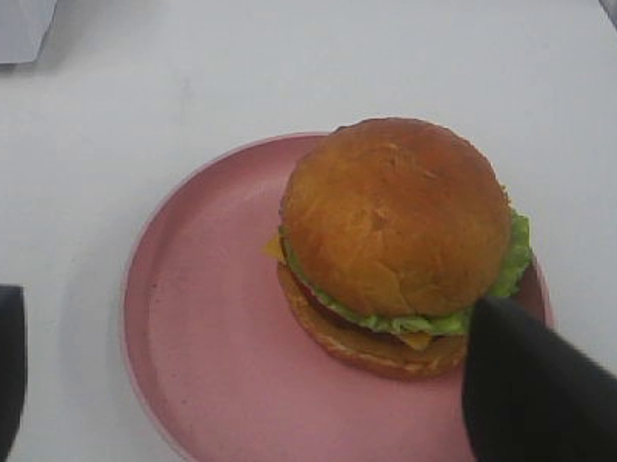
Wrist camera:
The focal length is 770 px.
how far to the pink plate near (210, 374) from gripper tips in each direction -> left: 17 mm, down: 155 mm, forward: 195 mm
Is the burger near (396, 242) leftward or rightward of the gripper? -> right
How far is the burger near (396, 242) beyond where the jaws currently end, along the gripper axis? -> 167 mm
